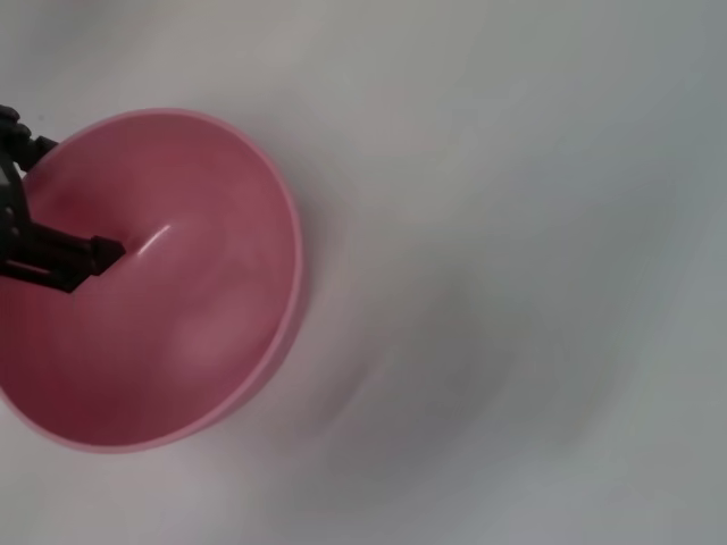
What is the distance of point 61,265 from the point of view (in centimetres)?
9.8

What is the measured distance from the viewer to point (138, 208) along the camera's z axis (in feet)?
0.366

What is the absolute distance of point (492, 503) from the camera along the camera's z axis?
0.350ft

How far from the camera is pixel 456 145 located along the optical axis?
0.387 feet

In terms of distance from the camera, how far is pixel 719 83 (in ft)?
0.371

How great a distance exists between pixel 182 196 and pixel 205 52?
0.034 metres

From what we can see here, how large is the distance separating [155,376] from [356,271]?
35 millimetres

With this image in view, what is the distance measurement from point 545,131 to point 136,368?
75 mm

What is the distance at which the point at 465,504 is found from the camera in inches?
4.22

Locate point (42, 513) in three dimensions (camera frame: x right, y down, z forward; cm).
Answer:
(-4.9, 4.0, 11.5)

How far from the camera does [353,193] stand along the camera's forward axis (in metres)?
0.119

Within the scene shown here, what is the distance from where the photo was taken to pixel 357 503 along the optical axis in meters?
0.110

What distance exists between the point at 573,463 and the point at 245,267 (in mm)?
58

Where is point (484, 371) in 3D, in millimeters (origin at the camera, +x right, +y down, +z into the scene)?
(22, 17, 110)

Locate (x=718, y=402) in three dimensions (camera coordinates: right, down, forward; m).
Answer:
(0.055, 0.020, 0.105)

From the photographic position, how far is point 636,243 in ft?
0.363

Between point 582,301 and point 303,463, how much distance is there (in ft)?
0.166

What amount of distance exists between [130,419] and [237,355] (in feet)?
0.061
